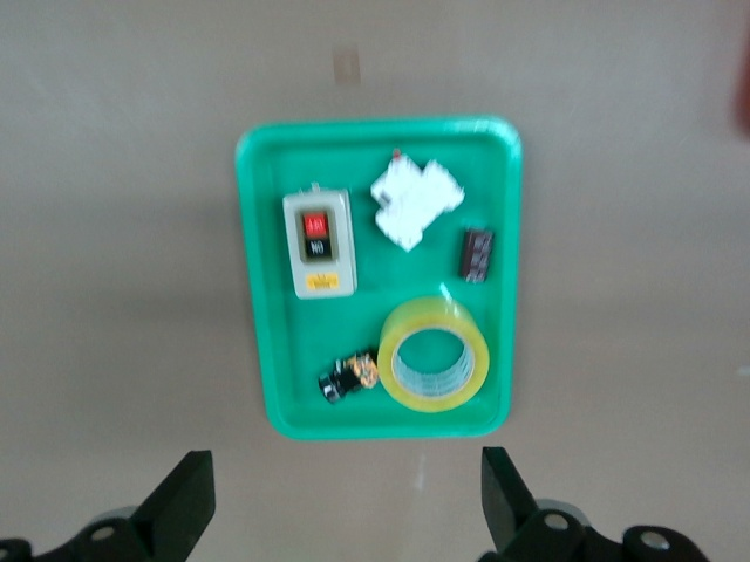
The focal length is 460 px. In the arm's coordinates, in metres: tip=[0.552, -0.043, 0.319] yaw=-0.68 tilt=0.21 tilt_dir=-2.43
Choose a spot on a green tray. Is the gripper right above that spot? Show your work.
Green tray: at (342, 155)
Spot straight below the gripper: (379, 255)
Error right in the image: about -0.034 m
Error up in the image: about 0.101 m
Image right, in the arm's axes = (cos(yaw), sin(yaw)) = (cos(-0.68), sin(-0.68)) = (0.778, -0.629)
Image up, in the arm's axes = (-sin(yaw), cos(yaw)) = (0.629, 0.778)
Move = error right * image right + error up * image up = -0.034 * (0.778, -0.629) + 0.101 * (0.629, 0.778) = (0.037, 0.100) m
New position = tip + move = (0.552, -0.043) + (0.037, 0.100) = (0.589, 0.057) m
Length of the move = sqrt(0.037^2 + 0.100^2) = 0.107 m
Lined up (within 0.02 m)? 0.107 >= 0.02, so no
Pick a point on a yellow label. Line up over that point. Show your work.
Yellow label: at (319, 281)
Spot straight below the gripper: (379, 255)
Error right in the image: about -0.056 m
Error up in the image: about -0.012 m
Image right, in the arm's axes = (cos(yaw), sin(yaw)) = (cos(-0.68), sin(-0.68)) = (0.778, -0.629)
Image up, in the arm's axes = (-sin(yaw), cos(yaw)) = (0.629, 0.778)
Move = error right * image right + error up * image up = -0.056 * (0.778, -0.629) + (-0.012) * (0.629, 0.778) = (-0.051, 0.026) m
New position = tip + move = (0.552, -0.043) + (-0.051, 0.026) = (0.501, -0.017) m
Length of the move = sqrt((-0.051)^2 + 0.026^2) = 0.057 m
Lined up before moving (within 0.02 m)? 0.057 >= 0.02, so no
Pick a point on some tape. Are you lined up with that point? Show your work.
Tape: at (436, 391)
Spot straight below the gripper: (379, 255)
Error right in the image: about 0.056 m
Error up in the image: about -0.138 m
Image right, in the arm's axes = (cos(yaw), sin(yaw)) = (cos(-0.68), sin(-0.68)) = (0.778, -0.629)
Image up, in the arm's axes = (-sin(yaw), cos(yaw)) = (0.629, 0.778)
Move = error right * image right + error up * image up = 0.056 * (0.778, -0.629) + (-0.138) * (0.629, 0.778) = (-0.043, -0.143) m
New position = tip + move = (0.552, -0.043) + (-0.043, -0.143) = (0.509, -0.186) m
Length of the move = sqrt((-0.043)^2 + (-0.143)^2) = 0.149 m
Lined up (within 0.02 m)? 0.149 >= 0.02, so no
